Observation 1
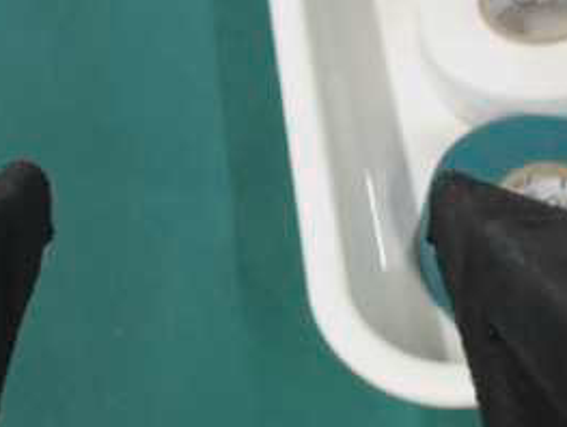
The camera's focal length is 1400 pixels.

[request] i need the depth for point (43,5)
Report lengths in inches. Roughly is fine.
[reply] 17 in
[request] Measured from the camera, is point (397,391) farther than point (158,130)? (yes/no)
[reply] no
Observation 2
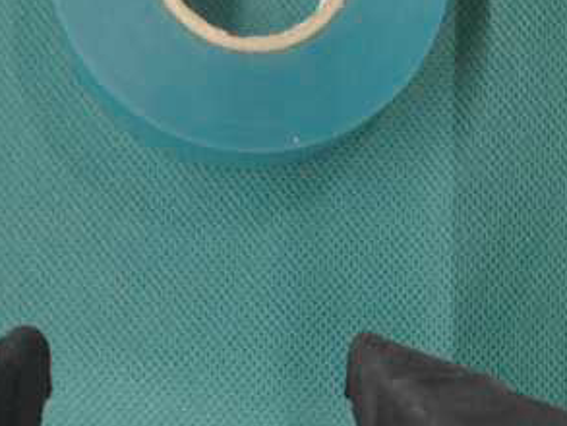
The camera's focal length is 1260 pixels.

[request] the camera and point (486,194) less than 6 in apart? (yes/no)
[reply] no
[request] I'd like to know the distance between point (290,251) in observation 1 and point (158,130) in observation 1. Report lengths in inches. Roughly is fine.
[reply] 2 in
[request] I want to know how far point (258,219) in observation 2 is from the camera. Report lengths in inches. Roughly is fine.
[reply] 9 in
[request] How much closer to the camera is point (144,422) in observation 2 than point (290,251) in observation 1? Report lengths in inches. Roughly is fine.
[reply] 6 in
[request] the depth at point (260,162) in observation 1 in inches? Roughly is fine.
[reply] 16 in
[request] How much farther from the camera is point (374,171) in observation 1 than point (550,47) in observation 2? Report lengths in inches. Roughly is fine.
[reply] 6 in
